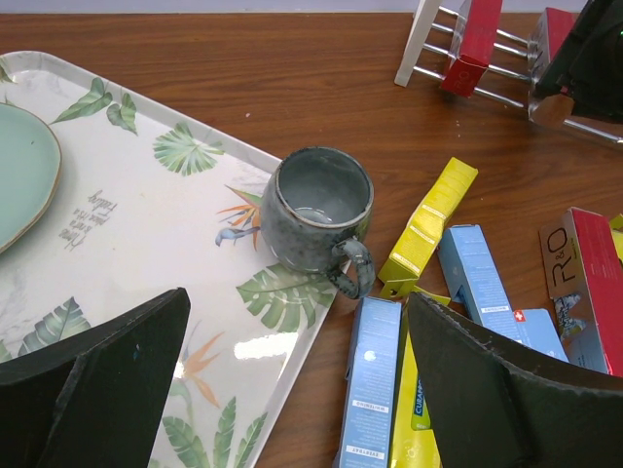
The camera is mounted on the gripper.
> From the camera's own point of view, is the pale green plate at pixel <29, 145> toward its right or left?
left
> Should a planner that only sees the left half of the picture be able to grasp the red box at pixel <461, 78>?
no
